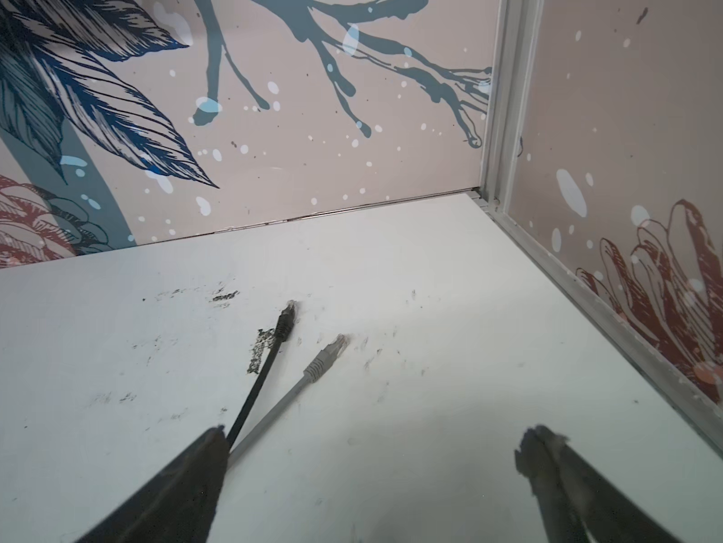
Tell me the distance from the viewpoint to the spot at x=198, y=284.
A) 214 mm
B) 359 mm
B)
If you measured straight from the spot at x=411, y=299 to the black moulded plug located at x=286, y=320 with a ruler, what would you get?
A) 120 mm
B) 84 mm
A)
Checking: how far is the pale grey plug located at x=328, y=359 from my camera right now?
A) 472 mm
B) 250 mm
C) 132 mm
B)
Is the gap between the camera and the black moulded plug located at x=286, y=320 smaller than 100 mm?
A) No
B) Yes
A)
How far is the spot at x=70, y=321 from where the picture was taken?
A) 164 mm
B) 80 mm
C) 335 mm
C)
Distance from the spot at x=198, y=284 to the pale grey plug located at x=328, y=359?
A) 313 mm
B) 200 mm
B)
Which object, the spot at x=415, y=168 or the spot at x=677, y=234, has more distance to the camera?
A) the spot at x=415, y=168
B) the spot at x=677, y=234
A)
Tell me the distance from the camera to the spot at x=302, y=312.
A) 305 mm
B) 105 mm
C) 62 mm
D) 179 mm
A)
